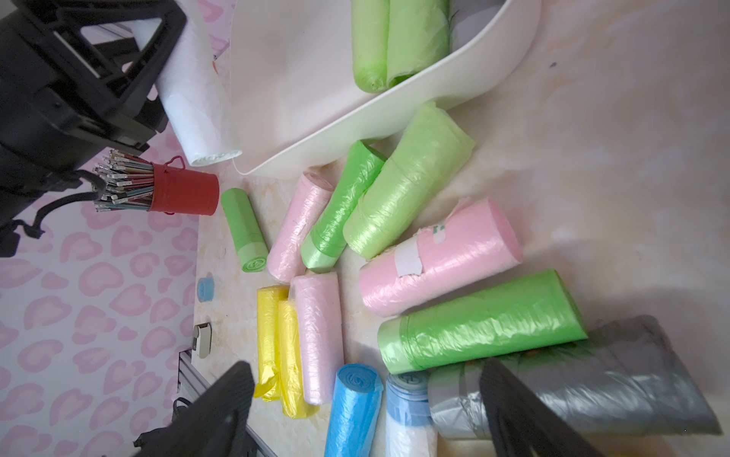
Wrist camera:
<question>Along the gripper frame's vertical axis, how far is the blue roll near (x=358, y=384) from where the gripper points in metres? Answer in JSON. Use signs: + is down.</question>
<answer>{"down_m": 0.162}</answer>
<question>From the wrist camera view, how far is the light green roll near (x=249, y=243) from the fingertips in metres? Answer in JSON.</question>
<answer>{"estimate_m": 0.362}</answer>
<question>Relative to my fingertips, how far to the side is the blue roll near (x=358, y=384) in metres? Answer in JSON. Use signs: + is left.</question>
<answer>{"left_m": 0.004}</answer>
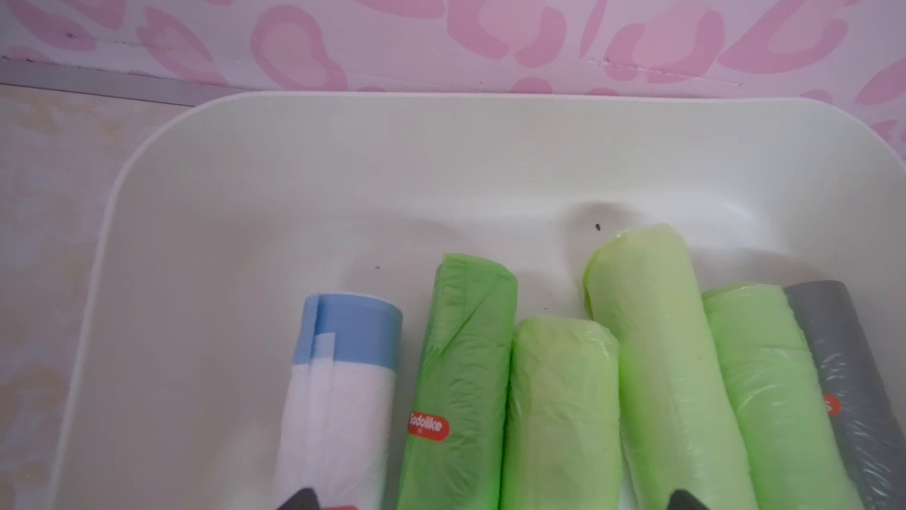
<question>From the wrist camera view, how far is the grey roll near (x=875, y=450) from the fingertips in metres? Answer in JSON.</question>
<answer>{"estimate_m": 0.202}</answer>
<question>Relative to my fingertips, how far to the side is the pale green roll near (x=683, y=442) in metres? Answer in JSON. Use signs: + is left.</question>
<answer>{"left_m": -0.085}</answer>
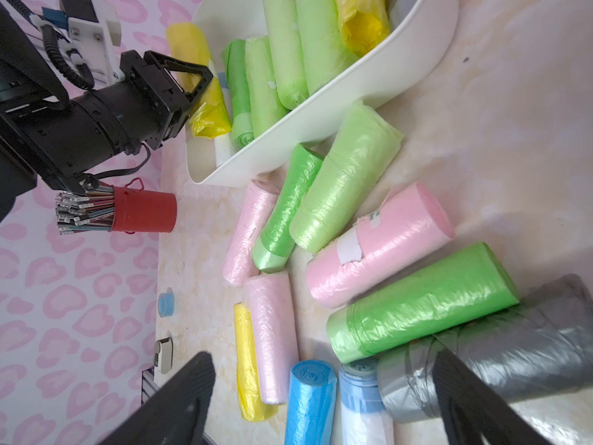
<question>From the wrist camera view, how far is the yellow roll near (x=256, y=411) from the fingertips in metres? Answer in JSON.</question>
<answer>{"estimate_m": 0.269}</answer>
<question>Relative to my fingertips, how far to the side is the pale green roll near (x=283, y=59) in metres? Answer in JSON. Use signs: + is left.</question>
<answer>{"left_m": 0.042}</answer>
